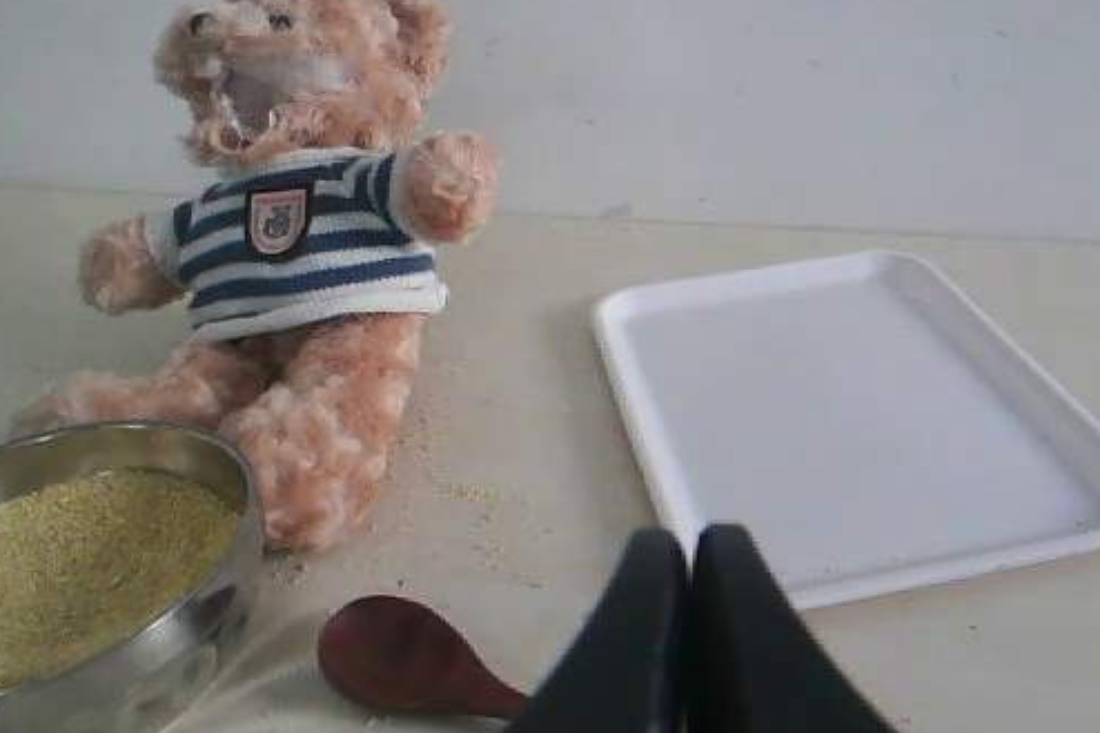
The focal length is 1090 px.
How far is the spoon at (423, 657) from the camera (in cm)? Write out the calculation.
Actual size: about 3.9 cm
Edges: (421, 712), (425, 606)
Size in the image = sqrt((425 - 421)^2 + (712 - 606)^2) = 106 px
Distance = focal length * actual size / size in the image = 1090 * 3.9 / 106 = 40.1 cm
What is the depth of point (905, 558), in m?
0.424
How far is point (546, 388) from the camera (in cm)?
54.2
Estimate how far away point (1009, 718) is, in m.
0.358
